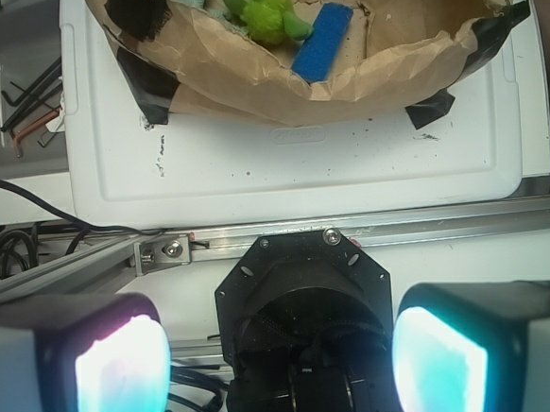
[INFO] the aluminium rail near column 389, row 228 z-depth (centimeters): 28
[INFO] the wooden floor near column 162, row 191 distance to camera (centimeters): not in the image
